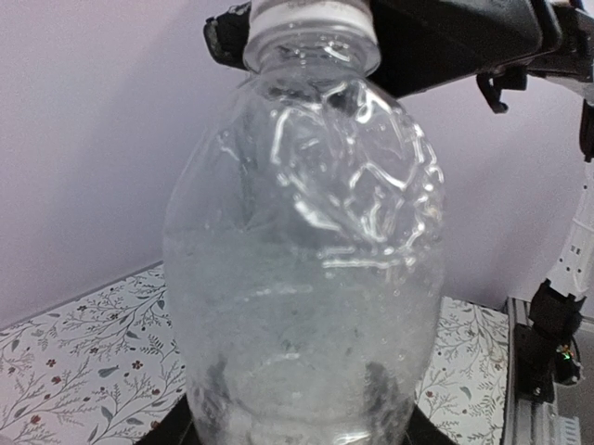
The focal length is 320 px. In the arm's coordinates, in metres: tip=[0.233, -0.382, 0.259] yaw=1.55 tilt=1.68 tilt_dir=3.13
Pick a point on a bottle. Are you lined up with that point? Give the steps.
Bottle: pixel (303, 269)
Going straight down, the gripper lands at: (295, 378)
Error right in the image ≈ -0.002 m
Error up in the image ≈ -0.025 m (as if seen from straight overhead; perspective puts the point's pixel above the landing spot)
Image right, in the arm's axes = (cos(yaw), sin(yaw)) = (cos(1.55), sin(1.55)) = (0.021, 1.000)
Image up, in the arm's axes = (-sin(yaw), cos(yaw)) = (-1.000, 0.021)
Move = error right × image right + error up × image up = -0.002 × (0.021, 1.000) + (-0.025) × (-1.000, 0.021) = (0.025, -0.003) m
New position = tip + move = (0.233, -0.382) + (0.025, -0.003) = (0.258, -0.385) m
Length of the move = √(0.025² + (-0.003)²) = 0.025 m
Lined up (within 0.02 m)? 0.025 ≥ 0.02, so no
